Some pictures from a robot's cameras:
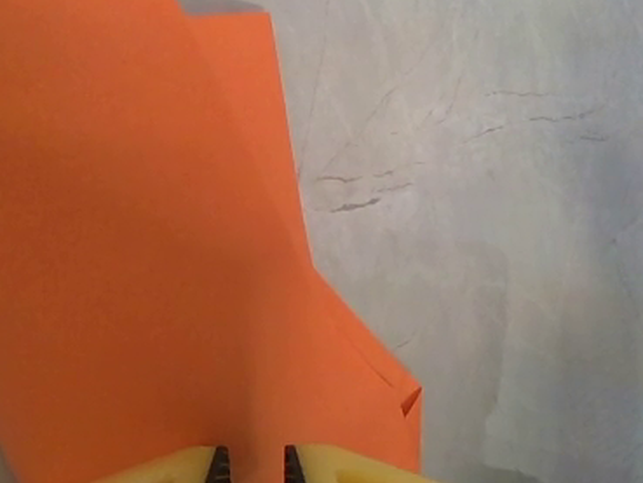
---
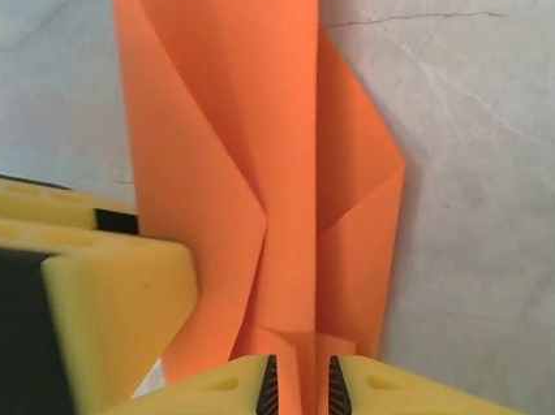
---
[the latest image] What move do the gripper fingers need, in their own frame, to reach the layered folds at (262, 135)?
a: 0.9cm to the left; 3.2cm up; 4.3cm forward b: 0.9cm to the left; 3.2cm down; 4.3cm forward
a
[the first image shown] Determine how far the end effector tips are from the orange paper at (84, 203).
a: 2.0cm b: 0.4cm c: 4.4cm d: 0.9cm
c
